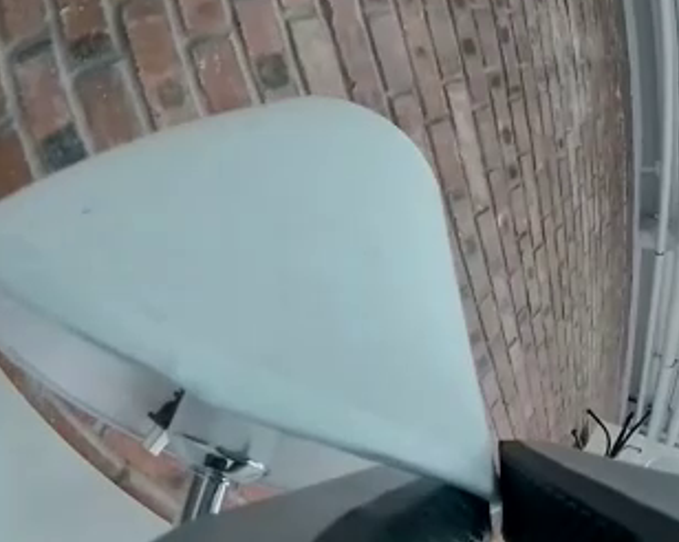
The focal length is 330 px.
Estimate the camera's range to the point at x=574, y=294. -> Roughly 89.3 centimeters.
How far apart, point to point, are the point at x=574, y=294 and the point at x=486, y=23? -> Roughly 84.9 centimeters.
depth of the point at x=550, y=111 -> Roughly 65.3 centimeters.
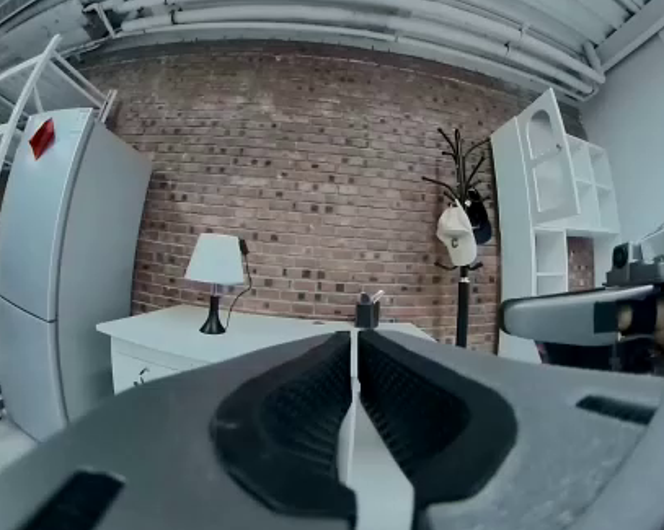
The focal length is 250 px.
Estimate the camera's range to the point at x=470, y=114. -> Roughly 133.4 centimeters.
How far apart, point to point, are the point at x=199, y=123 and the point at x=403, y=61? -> Roughly 146.0 centimeters.
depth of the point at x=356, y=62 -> Roughly 129.7 centimeters.
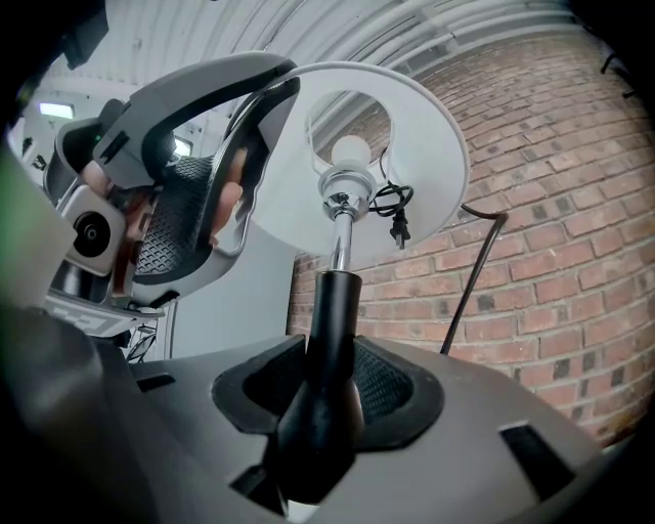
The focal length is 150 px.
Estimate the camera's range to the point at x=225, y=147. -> Roughly 6.0 centimeters.
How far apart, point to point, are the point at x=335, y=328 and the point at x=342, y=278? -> Roughly 3.4 centimeters.
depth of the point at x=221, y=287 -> Roughly 56.2 centimeters.
